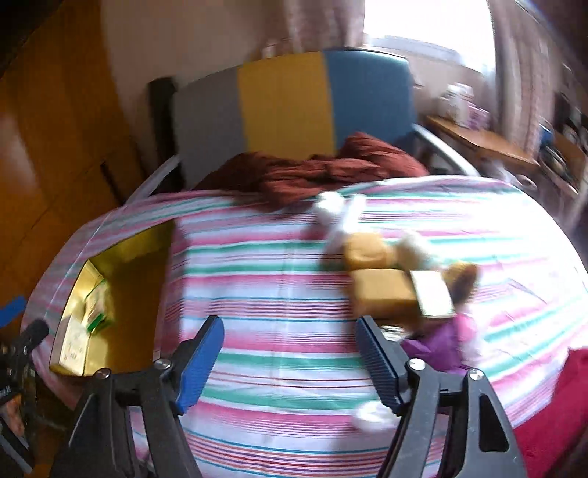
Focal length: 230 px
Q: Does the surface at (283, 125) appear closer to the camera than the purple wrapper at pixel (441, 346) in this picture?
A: nope
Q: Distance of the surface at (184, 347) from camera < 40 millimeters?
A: nope
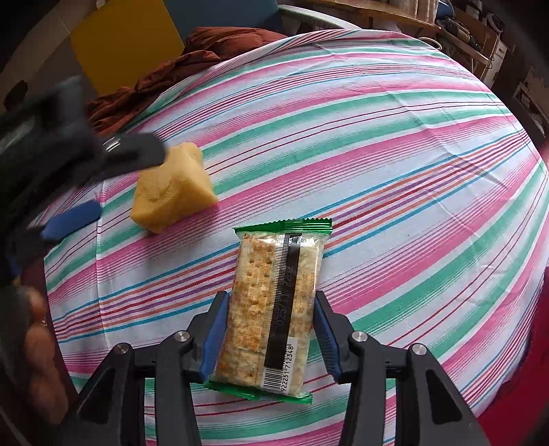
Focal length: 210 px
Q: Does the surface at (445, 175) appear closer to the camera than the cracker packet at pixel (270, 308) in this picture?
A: nope
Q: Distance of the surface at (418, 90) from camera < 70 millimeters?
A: nope
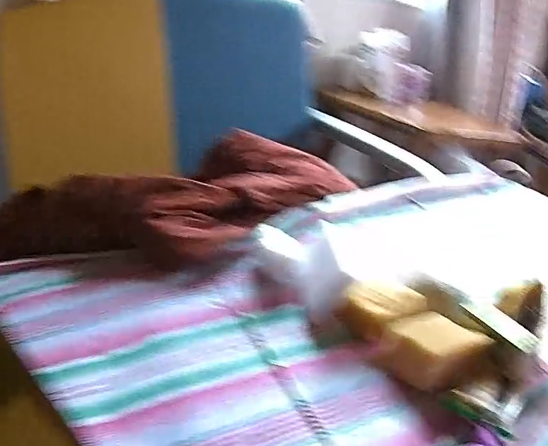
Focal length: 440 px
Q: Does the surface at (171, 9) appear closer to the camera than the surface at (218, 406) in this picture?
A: nope
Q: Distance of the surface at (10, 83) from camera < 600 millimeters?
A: nope
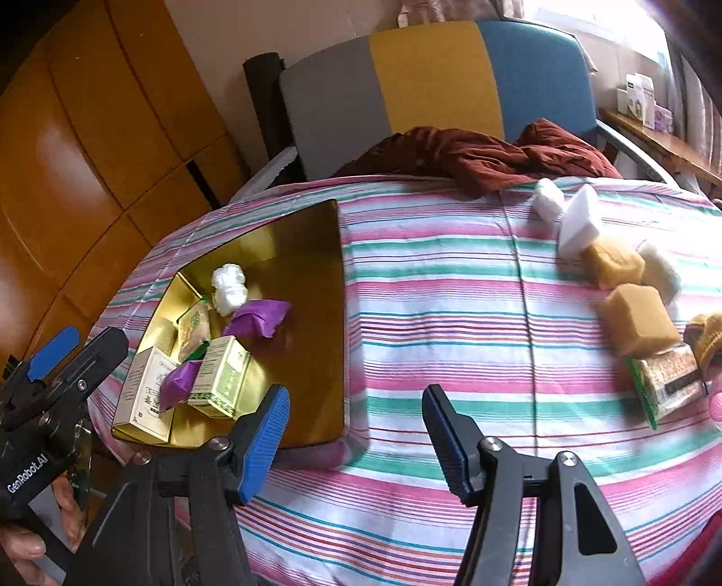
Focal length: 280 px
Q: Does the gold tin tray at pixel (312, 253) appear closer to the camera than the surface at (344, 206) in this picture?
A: yep
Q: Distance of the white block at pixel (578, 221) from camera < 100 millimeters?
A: nope
